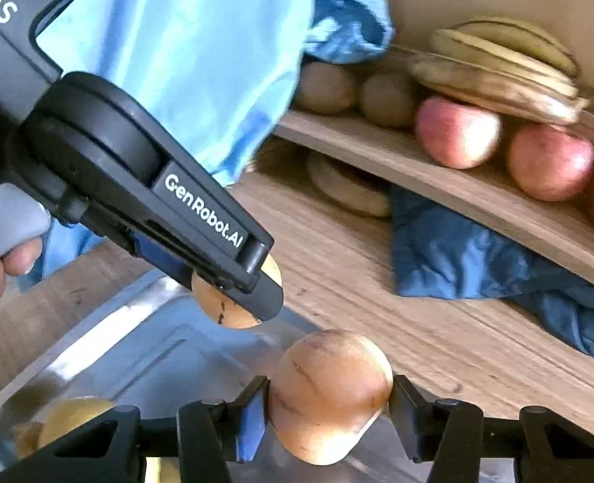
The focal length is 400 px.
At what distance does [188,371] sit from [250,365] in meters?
0.04

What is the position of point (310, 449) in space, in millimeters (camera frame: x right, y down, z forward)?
(4, 70, 124)

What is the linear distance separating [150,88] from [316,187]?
0.19 m

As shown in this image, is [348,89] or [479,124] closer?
[479,124]

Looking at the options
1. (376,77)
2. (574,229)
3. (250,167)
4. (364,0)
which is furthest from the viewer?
(250,167)

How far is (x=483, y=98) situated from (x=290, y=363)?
0.23 meters

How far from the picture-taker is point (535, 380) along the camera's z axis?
0.736 ft

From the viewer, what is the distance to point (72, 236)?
0.993 ft

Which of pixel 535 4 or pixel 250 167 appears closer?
pixel 535 4

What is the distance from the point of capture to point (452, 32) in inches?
11.18

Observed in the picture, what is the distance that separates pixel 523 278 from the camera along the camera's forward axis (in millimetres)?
261

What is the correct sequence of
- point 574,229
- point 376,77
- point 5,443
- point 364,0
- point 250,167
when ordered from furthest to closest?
point 250,167 → point 376,77 → point 364,0 → point 574,229 → point 5,443

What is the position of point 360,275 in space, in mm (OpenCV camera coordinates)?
(49, 25, 304)

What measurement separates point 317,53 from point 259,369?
0.28m

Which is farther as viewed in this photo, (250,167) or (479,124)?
(250,167)

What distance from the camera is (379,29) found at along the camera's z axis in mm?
322

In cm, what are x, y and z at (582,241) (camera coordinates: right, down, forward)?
(20.2, -0.6, 23.5)

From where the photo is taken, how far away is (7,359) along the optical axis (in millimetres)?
229

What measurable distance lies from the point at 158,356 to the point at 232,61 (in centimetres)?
24.8

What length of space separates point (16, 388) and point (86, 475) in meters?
0.20

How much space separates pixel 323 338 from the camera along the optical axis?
0.438 ft

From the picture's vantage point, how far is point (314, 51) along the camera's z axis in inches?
13.83

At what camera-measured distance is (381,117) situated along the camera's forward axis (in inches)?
13.54
